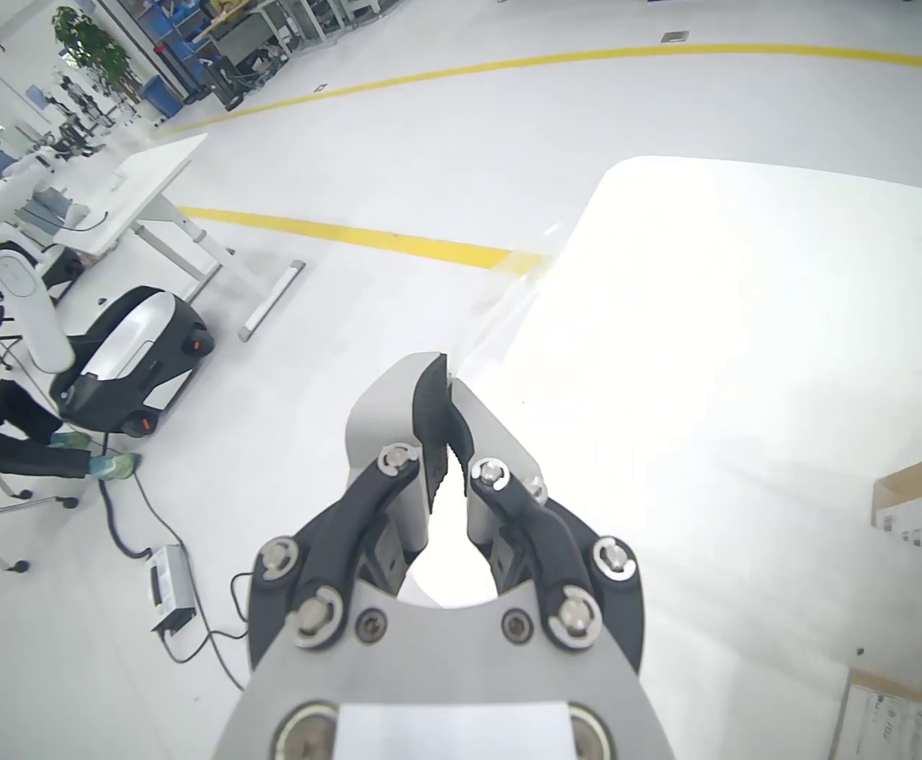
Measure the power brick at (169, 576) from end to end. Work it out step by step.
Real span ≈ 27.9 cm
Endpoints: (167, 545), (174, 633)
Apparent span = √((174 - 167)² + (633 - 545)²) = 88 px
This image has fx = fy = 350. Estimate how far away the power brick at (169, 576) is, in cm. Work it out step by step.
Depth = focal length · real span / apparent span = 350 · 27.9 / 88 = 111.0 cm
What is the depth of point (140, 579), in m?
1.17
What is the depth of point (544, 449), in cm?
33.0
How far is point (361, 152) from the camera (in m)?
2.04
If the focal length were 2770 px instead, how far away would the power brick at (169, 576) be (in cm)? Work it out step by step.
Depth = focal length · real span / apparent span = 2770 · 27.9 / 88 = 878.2 cm
